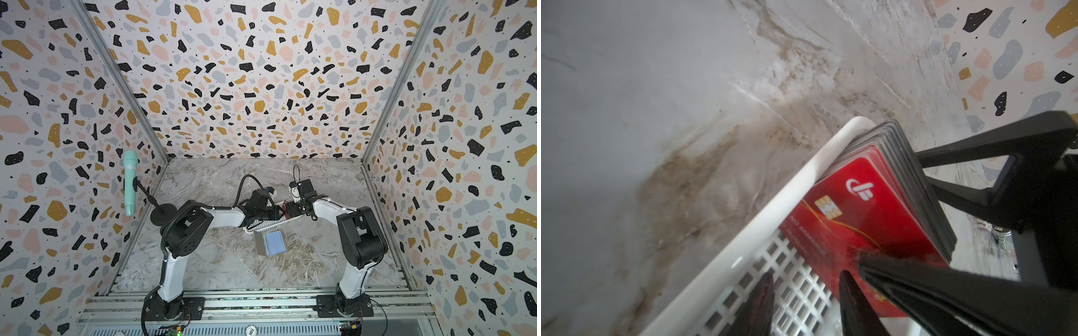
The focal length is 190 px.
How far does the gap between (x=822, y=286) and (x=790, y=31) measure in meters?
0.16

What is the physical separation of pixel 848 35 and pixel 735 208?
7.13 inches

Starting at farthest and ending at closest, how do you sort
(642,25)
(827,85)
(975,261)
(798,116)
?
1. (975,261)
2. (827,85)
3. (798,116)
4. (642,25)

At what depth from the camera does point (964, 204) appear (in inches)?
4.75

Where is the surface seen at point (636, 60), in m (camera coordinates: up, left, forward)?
(0.045, 0.072, 0.080)

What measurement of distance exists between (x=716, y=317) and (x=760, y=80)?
11.5 cm

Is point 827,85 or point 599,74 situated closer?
point 599,74

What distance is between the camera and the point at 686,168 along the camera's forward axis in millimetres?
83

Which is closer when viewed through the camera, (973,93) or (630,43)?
(630,43)

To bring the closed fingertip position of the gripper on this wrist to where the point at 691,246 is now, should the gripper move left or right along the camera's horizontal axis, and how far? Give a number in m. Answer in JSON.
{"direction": "left", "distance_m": 0.048}

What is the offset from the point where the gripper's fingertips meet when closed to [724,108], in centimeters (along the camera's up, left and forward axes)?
(8.3, 4.2, 0.2)

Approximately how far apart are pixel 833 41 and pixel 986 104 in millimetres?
432

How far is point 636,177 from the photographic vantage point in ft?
0.24

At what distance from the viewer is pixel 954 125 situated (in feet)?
1.04

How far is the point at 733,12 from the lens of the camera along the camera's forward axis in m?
0.11

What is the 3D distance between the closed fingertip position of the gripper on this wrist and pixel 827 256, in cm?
1.6

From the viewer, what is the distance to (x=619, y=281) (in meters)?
0.07

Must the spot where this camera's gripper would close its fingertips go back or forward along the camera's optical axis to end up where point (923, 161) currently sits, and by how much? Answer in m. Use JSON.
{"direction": "forward", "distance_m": 0.020}

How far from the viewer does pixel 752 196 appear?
3.82 inches

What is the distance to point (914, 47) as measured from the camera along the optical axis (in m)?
0.28

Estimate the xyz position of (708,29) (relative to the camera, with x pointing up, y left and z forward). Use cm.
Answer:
(7.3, 5.2, 10.0)

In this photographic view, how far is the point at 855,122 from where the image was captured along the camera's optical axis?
9.9 centimetres

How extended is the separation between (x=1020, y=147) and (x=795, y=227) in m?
0.12

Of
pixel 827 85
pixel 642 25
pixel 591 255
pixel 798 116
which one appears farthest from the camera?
pixel 827 85

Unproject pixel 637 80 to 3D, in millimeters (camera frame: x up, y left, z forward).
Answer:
(37, 71, 79)

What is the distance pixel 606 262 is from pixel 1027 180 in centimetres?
18.8
